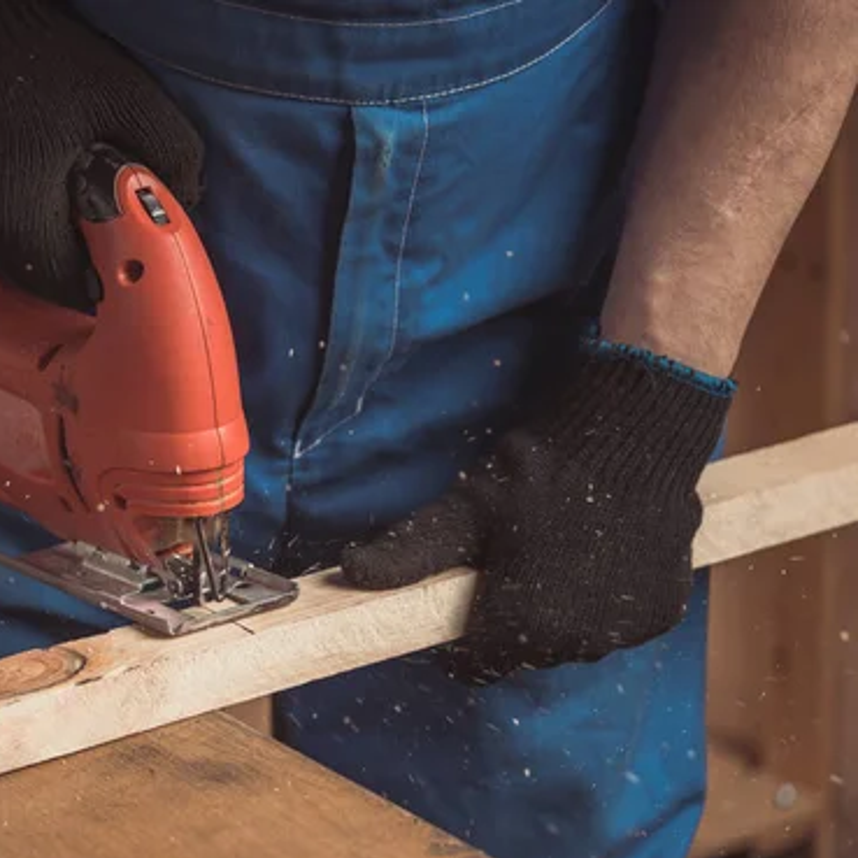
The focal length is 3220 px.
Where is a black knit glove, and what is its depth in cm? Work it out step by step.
Position in the image: (568, 519)
Edges: (452, 645), (731, 384)
Span in pixels = √((731 − 452)² + (645 − 384)²) = 382 px
Real span ≈ 15.5 cm
Distance = focal length × real span / span in pixels = 3220 × 15.5 / 382 = 130.7 cm
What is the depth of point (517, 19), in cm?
130.0
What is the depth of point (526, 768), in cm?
142.5
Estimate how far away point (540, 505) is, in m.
1.301
